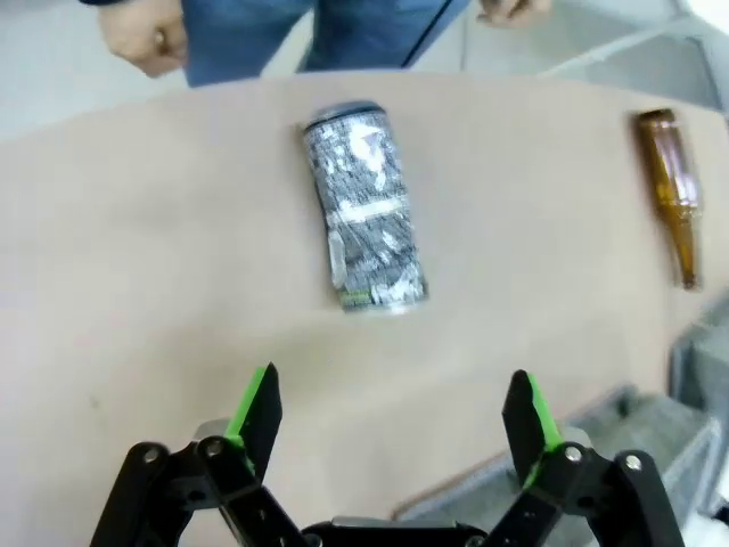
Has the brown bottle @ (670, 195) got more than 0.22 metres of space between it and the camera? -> Yes
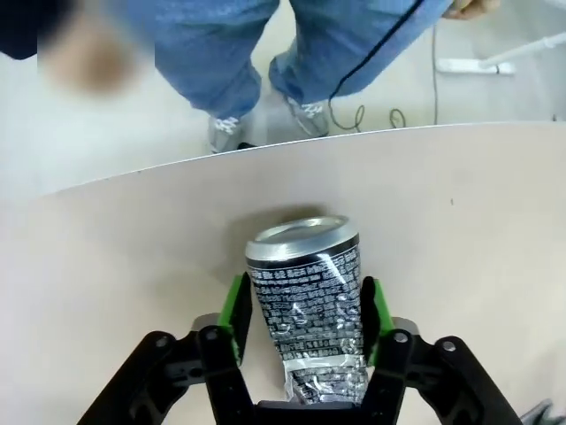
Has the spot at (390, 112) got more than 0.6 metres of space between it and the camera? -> Yes
